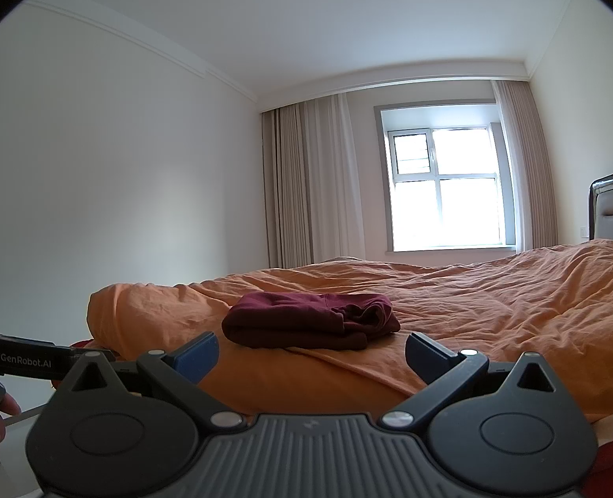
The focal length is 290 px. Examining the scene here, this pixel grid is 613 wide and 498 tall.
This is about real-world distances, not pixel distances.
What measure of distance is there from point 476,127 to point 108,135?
391.7 cm

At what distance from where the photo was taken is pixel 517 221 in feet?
7.93

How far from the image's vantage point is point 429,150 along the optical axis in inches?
132.53

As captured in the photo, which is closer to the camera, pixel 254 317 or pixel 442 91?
pixel 254 317

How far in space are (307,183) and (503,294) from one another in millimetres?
2861

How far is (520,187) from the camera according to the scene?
90.89 inches

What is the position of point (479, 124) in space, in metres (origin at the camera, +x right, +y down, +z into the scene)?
(2.187, -1.617, 3.024)

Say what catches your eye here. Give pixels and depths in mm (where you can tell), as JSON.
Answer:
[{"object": "bright window", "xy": [442, 194]}, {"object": "duvet", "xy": [506, 298], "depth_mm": 546}]

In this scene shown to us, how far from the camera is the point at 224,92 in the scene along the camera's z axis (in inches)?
106.53

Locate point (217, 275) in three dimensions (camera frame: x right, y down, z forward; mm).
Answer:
(-810, 239, 2592)

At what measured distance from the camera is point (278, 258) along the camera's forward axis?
3.41 m

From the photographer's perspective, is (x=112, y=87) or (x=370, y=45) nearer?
(x=112, y=87)

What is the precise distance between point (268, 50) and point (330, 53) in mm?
623

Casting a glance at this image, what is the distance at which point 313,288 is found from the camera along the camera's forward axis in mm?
923

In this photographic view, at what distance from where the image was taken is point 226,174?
2.77 metres

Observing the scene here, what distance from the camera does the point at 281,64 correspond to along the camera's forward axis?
2.65 m

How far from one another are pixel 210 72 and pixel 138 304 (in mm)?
2684

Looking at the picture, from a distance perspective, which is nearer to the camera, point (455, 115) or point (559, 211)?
point (559, 211)
